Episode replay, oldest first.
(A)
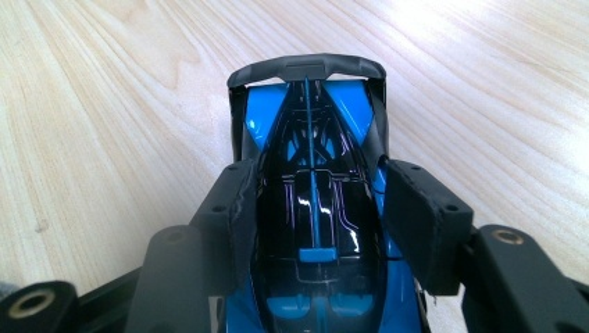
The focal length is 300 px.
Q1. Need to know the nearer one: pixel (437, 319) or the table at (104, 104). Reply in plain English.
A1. Of pixel (437, 319) and the table at (104, 104), the shallower in depth is pixel (437, 319).

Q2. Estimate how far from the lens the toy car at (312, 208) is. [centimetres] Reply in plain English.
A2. Relative to the camera, the toy car at (312, 208) sits at a depth of 8.7 cm.

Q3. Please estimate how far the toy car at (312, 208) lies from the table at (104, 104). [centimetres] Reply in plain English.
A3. The segment joining the toy car at (312, 208) and the table at (104, 104) has a length of 15.0 cm.

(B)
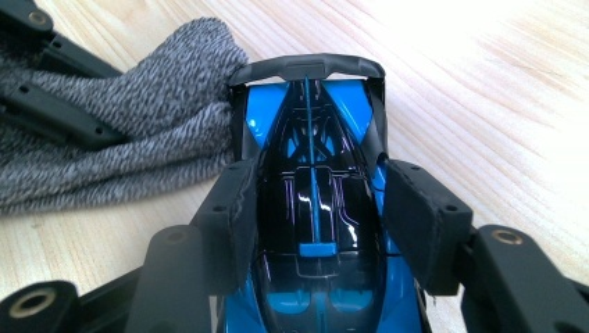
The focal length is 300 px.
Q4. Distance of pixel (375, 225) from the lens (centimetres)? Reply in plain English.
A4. The estimated depth of pixel (375, 225) from the camera is 8.9 cm.

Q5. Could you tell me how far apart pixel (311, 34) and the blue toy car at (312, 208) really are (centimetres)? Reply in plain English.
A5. In the real scene, pixel (311, 34) and the blue toy car at (312, 208) are separated by 14.7 cm, point to point.

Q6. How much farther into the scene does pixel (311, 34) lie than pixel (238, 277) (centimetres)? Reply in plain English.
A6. The distance from the camera to pixel (311, 34) exceeds that to pixel (238, 277) by 12.4 cm.

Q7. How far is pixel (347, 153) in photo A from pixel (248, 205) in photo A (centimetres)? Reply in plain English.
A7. Going straight from pixel (347, 153) in photo A to pixel (248, 205) in photo A covers 3.7 cm.

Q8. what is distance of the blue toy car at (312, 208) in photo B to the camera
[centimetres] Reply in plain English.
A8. The estimated depth of the blue toy car at (312, 208) in photo B from the camera is 8.7 cm.

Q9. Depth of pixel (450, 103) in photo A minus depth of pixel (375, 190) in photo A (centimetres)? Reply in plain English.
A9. Relative to pixel (375, 190) in photo A, pixel (450, 103) in photo A is further back by 6.5 cm.

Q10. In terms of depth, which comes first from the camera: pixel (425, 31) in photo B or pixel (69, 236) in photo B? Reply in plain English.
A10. Of pixel (425, 31) in photo B and pixel (69, 236) in photo B, the shallower in depth is pixel (69, 236) in photo B.

